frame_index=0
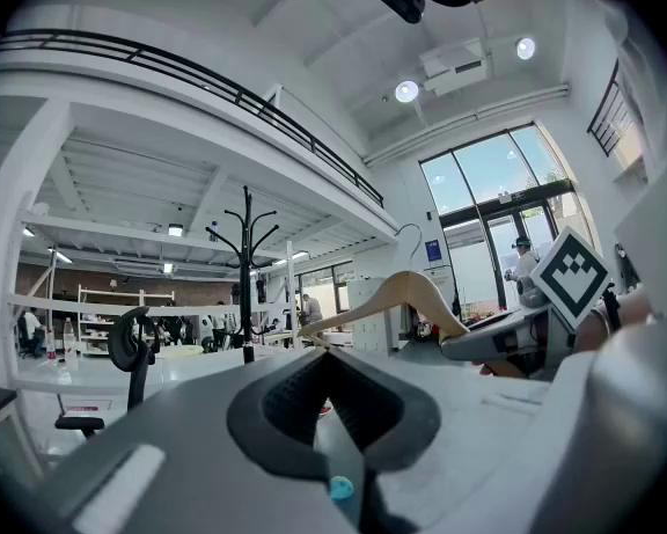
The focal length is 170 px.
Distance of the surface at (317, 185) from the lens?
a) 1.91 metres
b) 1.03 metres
a)
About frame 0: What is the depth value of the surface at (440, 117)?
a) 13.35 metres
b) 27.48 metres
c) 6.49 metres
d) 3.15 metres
d)
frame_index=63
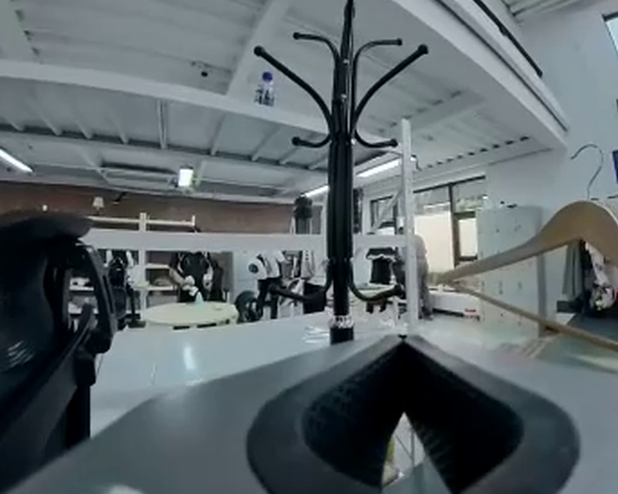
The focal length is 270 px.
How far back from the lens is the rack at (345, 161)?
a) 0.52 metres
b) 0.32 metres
a)
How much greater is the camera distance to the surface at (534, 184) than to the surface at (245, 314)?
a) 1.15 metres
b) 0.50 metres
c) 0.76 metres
a)
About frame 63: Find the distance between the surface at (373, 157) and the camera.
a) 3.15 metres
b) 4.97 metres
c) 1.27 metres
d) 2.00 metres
c)
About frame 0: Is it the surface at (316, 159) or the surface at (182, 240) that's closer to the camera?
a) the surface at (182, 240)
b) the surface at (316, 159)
a)
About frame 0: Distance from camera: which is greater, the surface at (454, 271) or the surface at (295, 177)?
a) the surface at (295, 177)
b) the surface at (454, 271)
b)
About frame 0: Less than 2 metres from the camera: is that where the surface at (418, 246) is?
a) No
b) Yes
a)
